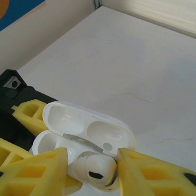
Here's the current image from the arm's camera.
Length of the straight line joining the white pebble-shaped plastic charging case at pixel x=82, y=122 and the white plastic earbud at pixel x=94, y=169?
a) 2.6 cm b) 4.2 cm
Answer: a
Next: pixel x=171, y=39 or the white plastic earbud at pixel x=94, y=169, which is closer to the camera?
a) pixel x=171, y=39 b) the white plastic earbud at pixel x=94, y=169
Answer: b
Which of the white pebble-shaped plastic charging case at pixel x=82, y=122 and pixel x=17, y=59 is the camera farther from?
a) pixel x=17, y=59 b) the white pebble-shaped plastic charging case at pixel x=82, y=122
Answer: a
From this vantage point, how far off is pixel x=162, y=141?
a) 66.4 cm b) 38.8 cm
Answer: b
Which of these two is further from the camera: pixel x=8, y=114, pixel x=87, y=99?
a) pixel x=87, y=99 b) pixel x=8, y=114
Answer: a
